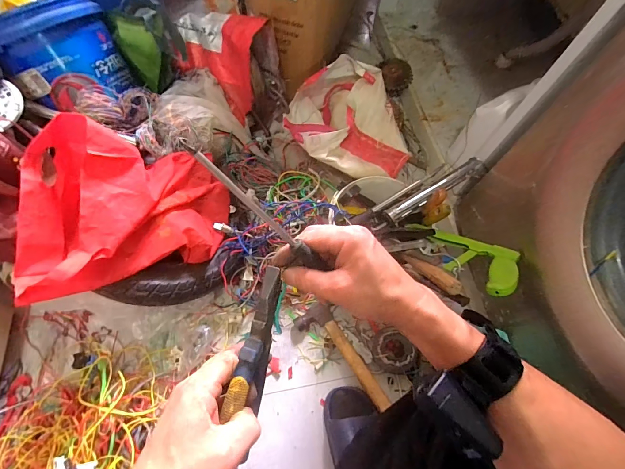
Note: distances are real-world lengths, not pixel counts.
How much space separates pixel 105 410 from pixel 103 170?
1.369 ft

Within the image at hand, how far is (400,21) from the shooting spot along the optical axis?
1.128 meters

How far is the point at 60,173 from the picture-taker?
54.2 centimetres

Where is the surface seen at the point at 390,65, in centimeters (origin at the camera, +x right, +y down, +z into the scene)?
(24.3, -53.0, 100.7)

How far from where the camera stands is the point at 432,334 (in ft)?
0.886

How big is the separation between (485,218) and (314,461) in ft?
2.032

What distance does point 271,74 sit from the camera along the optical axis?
0.868 m

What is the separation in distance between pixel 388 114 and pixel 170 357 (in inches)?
32.02

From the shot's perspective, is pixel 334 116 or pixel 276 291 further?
pixel 334 116

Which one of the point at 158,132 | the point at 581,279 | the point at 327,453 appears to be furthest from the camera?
the point at 158,132

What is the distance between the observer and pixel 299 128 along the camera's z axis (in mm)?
803

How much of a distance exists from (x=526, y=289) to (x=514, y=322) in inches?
3.55

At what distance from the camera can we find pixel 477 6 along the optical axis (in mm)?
1111

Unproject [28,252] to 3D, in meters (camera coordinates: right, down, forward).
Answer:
(-0.456, 0.029, 0.515)

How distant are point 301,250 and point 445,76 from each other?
100.3cm

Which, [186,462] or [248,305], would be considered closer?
[186,462]

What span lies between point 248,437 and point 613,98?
0.550 metres

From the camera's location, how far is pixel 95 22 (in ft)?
2.396

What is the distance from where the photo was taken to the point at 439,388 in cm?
24.7

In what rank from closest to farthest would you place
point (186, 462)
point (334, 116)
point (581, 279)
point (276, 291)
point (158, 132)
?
point (186, 462) → point (276, 291) → point (581, 279) → point (158, 132) → point (334, 116)

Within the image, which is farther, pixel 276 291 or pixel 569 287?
pixel 569 287

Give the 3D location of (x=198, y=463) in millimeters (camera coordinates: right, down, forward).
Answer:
(-82, 164, 229)

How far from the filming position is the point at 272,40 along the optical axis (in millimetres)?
820
